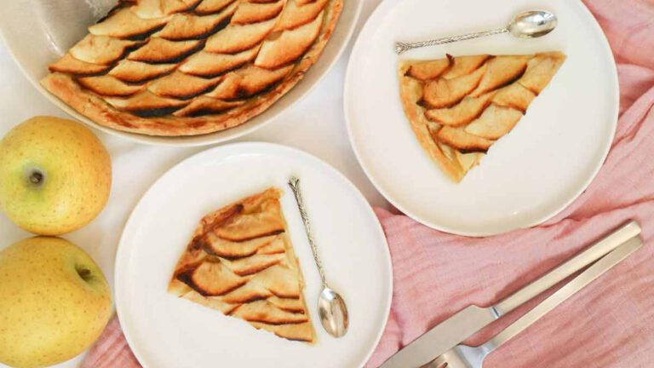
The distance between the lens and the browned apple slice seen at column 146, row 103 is 0.663 m.
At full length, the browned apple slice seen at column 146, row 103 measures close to 0.057 m.
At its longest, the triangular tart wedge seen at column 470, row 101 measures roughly 0.125 m.
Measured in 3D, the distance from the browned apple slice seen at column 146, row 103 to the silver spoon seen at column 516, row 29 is 0.282 m.
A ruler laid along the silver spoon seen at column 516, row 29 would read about 0.124 m.
